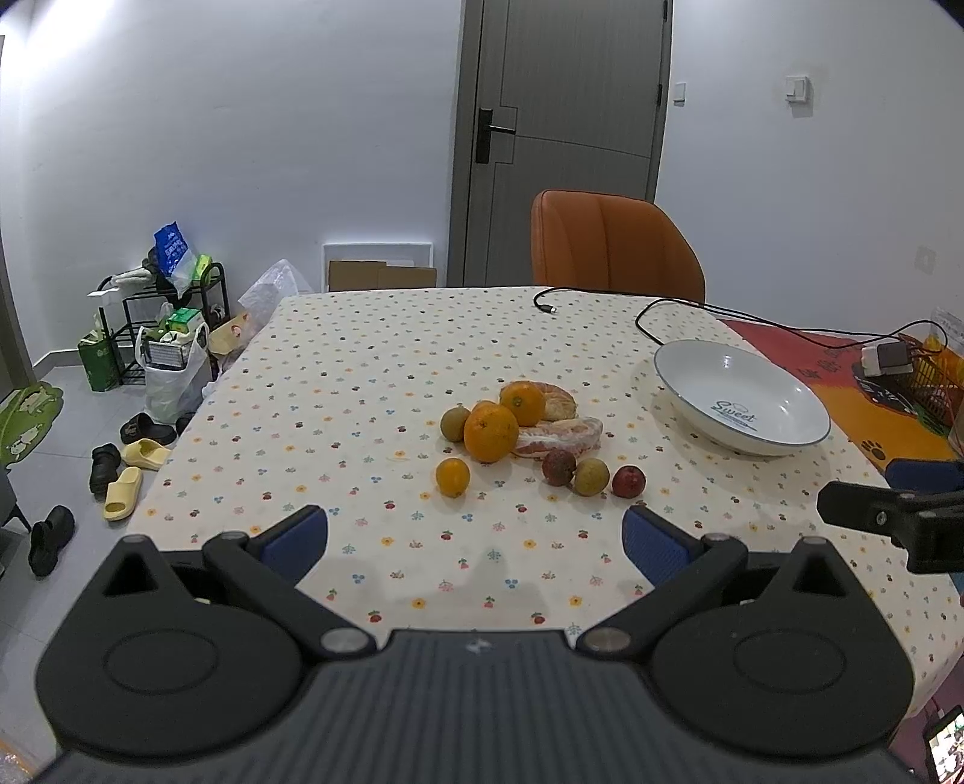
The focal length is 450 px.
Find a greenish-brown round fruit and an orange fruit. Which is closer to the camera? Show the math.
Greenish-brown round fruit: at (590, 480), depth ≈ 31.0 cm
Orange fruit: at (523, 398), depth ≈ 36.7 cm
Comparison: 31.0 < 36.7
Answer: greenish-brown round fruit
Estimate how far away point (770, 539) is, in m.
0.279
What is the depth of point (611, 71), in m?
1.448
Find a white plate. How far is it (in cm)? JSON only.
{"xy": [731, 393], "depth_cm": 45.5}
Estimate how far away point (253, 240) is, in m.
1.667
